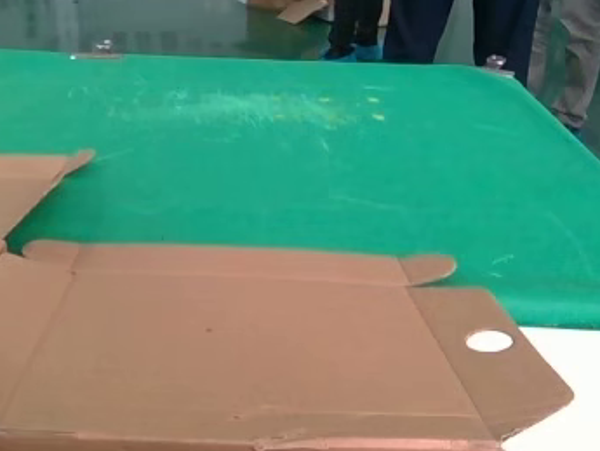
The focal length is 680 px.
So how far away from us is pixel (13,403) in this picture in m? A rough figure will do.
0.31 m.
Is distance camera to pixel (110,211) smaller than 1 m?
Yes.
Find out if pixel (373,147) is farther than 1.5 m from the camera
No.
camera to pixel (93,183) distance pls
[m] A rough figure will do.
0.61 m.
Is pixel (186,150) less than 0.5 m away from where the picture was taken?
No.
What is the depth value of pixel (508,77) in m? A rough figure will do.
0.96 m.
Camera distance of pixel (103,100) in m? A rough figure will do.
0.81 m.
